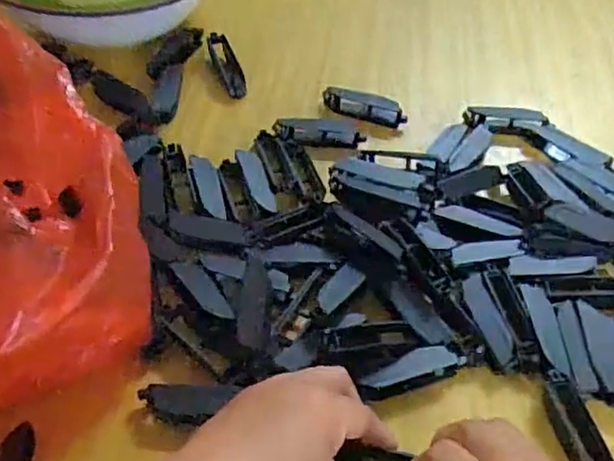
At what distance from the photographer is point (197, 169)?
0.485 metres

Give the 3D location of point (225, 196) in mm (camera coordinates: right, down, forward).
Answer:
(-60, -26, 466)

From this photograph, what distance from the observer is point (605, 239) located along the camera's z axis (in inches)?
17.96

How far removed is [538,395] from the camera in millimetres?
384

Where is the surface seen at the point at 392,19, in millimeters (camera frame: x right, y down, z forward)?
(88, -217, 646)

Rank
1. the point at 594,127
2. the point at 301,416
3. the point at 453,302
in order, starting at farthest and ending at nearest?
the point at 594,127
the point at 453,302
the point at 301,416

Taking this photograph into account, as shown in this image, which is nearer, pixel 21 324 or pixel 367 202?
pixel 21 324

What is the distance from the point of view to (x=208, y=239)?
1.425ft

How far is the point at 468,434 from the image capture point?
30.9 centimetres

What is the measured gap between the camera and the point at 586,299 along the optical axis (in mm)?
421

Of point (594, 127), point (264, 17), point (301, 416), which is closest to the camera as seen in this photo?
point (301, 416)

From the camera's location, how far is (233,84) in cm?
56.0

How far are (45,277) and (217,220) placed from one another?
5.47 inches

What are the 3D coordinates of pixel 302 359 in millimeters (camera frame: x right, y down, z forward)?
(-3, 79, 384)

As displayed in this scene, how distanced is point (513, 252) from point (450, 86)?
0.667ft

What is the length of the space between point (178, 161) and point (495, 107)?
0.279m

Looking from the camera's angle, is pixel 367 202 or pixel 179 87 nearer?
pixel 367 202

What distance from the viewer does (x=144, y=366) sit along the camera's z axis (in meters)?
0.387

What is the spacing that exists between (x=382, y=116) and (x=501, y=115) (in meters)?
0.103

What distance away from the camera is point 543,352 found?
39.4 centimetres

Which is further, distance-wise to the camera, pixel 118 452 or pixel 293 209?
pixel 293 209

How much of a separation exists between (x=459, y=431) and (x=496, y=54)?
0.424 m

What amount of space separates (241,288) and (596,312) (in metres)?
0.234
